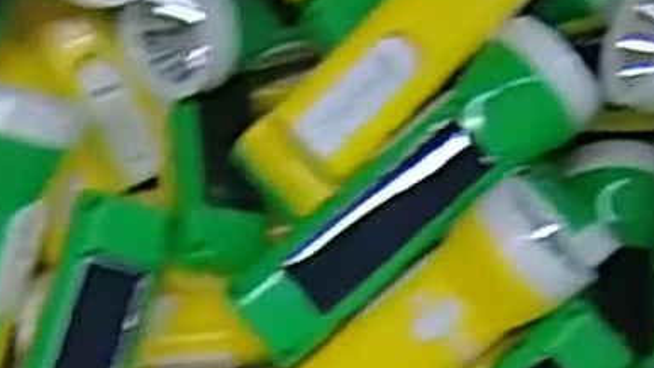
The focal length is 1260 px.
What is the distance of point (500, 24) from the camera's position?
19.69 inches

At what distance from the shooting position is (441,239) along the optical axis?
1.619 ft

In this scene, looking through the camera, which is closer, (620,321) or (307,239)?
(307,239)

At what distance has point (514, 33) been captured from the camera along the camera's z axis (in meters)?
0.495

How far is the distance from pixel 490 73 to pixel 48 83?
200 millimetres

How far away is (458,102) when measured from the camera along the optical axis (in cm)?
50.0

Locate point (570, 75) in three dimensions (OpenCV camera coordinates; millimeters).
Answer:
(96, -43, 491)

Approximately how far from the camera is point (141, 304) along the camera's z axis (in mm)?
514

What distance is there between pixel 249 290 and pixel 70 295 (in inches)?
2.76

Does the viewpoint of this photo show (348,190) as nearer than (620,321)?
Yes

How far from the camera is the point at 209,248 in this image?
0.525 metres

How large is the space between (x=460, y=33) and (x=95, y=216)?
16.3 centimetres

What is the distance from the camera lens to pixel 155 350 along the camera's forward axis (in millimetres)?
534

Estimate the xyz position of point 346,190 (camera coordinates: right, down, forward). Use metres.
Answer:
(0.008, 0.003, 0.502)

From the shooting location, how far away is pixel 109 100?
0.576m

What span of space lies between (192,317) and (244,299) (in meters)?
0.075

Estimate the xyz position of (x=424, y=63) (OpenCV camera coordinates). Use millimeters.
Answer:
(39, -48, 504)

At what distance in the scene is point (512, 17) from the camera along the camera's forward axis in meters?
0.507

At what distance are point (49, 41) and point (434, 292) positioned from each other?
207 mm

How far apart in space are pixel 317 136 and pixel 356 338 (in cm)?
8.3
